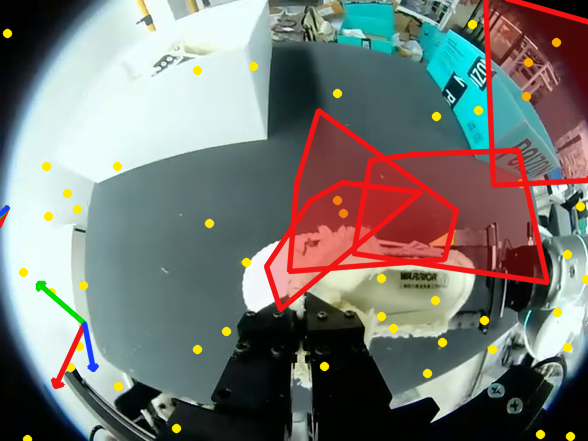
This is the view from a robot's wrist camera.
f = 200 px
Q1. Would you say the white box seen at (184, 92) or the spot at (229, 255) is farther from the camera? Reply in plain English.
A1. Farther: the spot at (229, 255)

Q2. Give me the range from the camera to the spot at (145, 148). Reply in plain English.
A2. Approximately 18.6 centimeters.

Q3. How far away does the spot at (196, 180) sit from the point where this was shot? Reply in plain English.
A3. That's 23.2 centimeters.

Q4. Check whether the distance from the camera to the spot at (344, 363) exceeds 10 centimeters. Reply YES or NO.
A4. NO

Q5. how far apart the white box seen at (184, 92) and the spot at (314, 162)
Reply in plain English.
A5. It comes to 17.2 centimeters.

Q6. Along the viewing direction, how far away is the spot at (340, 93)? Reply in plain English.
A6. That's 26.0 centimeters.

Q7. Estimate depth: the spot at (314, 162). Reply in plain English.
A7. 23.4 centimeters or so.

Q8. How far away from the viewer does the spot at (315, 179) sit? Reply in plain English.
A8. Looks like 23.0 centimeters.

